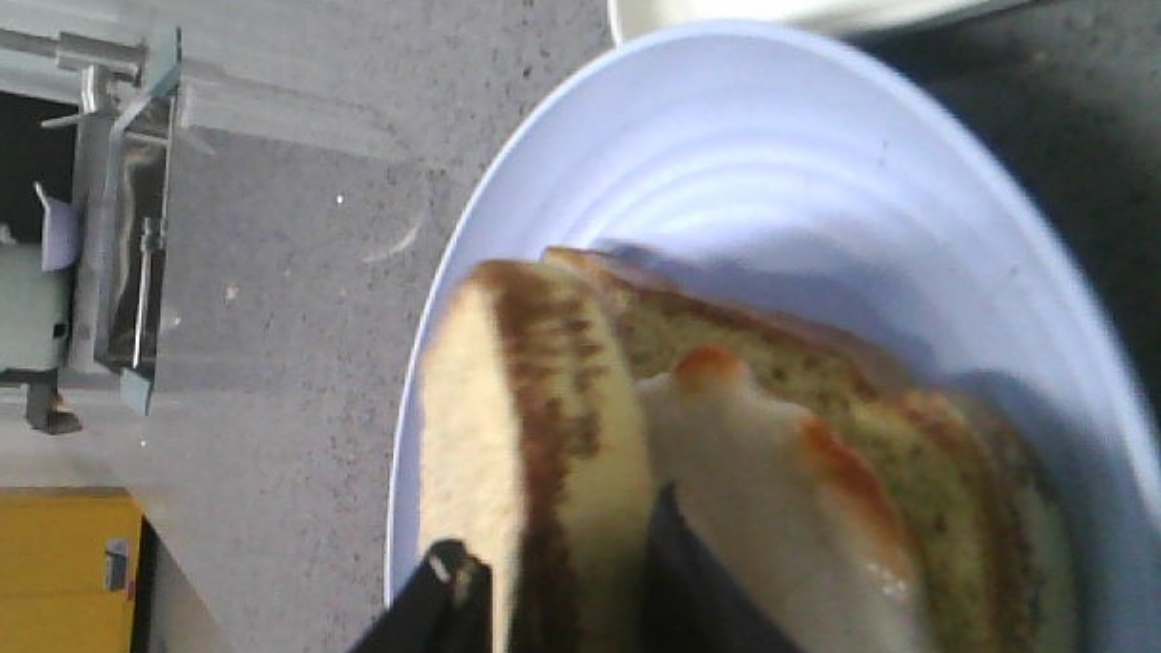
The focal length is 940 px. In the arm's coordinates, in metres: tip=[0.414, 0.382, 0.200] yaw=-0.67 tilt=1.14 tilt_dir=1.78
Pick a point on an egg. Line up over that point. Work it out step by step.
Egg: pixel (780, 505)
Going straight down, the gripper lands at: (784, 601)
Gap right in the picture ≈ 0.000 m
Gap up in the picture ≈ 0.013 m
Picture right, in the arm's axes = (cos(yaw), sin(yaw)) = (cos(-0.67), sin(-0.67)) = (0.784, -0.621)
Picture up, in the arm's axes = (-sin(yaw), cos(yaw)) = (0.621, 0.784)
Move = gap right · picture right + gap up · picture up = 0.000 · (0.784, -0.621) + 0.013 · (0.621, 0.784) = (0.008, 0.010) m
Target = tip + move = (0.414, 0.382) + (0.008, 0.010) = (0.422, 0.392) m
Distance to move = √(0.008² + 0.010²) = 0.013 m
Lined up before the move (within 0.02 m)? 0.013 < 0.02, so yes
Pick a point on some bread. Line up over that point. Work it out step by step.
Bread: pixel (512, 409)
Going straight down, the gripper lands at: (784, 601)
Gap right in the picture ≈ 0.003 m
Gap up in the picture ≈ 0.023 m
Picture right, in the arm's axes = (cos(yaw), sin(yaw)) = (cos(-0.67), sin(-0.67)) = (0.784, -0.621)
Picture up, in the arm's axes = (-sin(yaw), cos(yaw)) = (0.621, 0.784)
Move = gap right · picture right + gap up · picture up = 0.003 · (0.784, -0.621) + 0.023 · (0.621, 0.784) = (0.017, 0.016) m
Target = tip + move = (0.414, 0.382) + (0.017, 0.016) = (0.431, 0.398) m
Distance to move = √(0.017² + 0.016²) = 0.023 m
Lined up before the move (within 0.02 m)? 0.023 ≥ 0.02, so no
